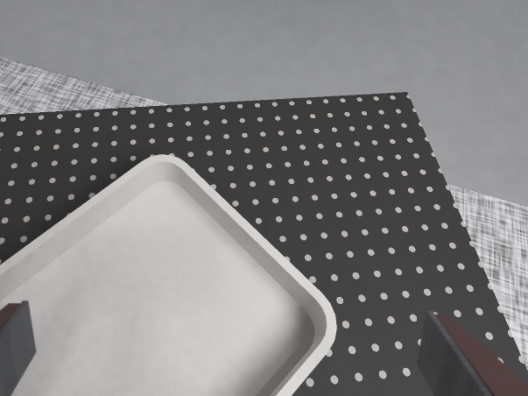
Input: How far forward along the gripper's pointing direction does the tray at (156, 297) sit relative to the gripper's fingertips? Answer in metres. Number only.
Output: 0.12
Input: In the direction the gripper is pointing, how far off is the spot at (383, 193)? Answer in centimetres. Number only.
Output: 19
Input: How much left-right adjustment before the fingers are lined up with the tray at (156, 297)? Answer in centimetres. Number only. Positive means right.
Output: -4
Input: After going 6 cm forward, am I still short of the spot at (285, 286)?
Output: yes
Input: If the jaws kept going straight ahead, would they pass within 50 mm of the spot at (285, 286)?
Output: no
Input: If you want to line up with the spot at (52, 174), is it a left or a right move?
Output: left
